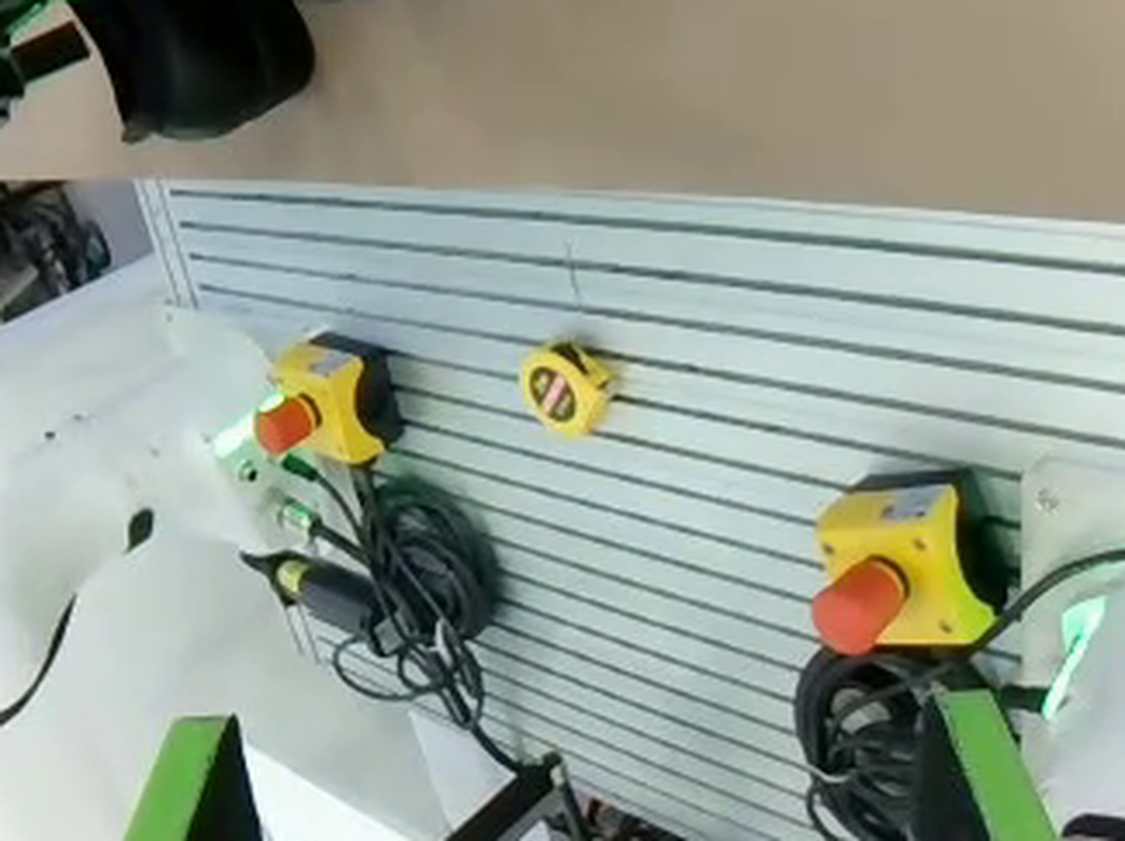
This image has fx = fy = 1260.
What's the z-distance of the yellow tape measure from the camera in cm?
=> around 79.8 cm
